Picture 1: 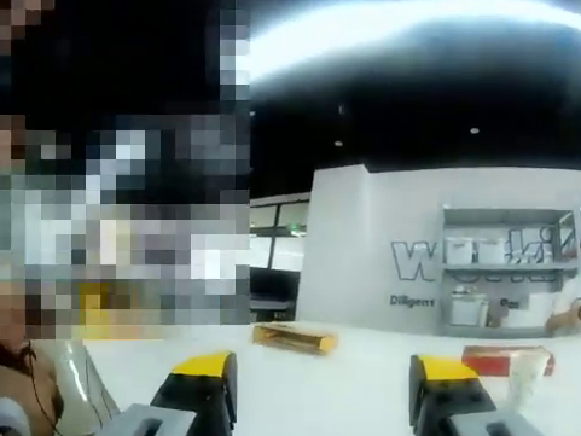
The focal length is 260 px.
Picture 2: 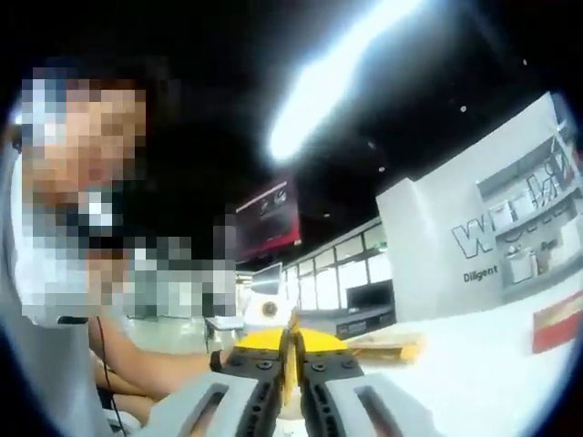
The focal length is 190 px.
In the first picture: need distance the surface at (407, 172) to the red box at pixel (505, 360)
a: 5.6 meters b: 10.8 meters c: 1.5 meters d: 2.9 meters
d
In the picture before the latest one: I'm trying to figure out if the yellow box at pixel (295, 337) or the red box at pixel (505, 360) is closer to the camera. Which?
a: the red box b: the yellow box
a
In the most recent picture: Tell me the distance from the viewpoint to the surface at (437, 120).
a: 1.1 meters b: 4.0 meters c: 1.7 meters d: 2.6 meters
c
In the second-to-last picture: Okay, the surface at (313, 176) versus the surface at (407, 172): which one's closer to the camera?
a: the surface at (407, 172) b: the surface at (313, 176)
a
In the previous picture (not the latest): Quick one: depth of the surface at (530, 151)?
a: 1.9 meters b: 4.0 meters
a
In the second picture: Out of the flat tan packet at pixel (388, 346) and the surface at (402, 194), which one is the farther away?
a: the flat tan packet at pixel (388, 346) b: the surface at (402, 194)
b
